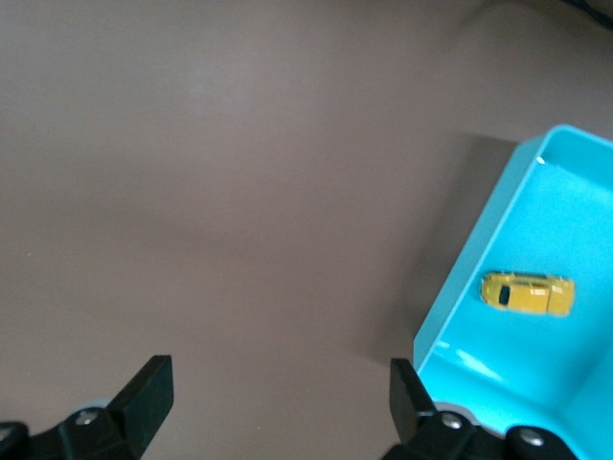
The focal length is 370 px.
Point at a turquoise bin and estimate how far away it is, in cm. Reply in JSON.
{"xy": [515, 368], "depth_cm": 50.0}
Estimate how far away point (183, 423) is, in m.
0.614
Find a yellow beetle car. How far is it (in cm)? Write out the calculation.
Pixel: (524, 292)
Edges: (525, 311), (529, 274)
Apparent size = √((529 - 525)² + (311 - 274)²) = 37 px
Actual size ≈ 4.6 cm
Distance from the camera = focal length × actual size / apparent size = 370 × 4.6 / 37 = 46.0 cm
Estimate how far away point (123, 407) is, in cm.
11.3
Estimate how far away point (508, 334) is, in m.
0.494
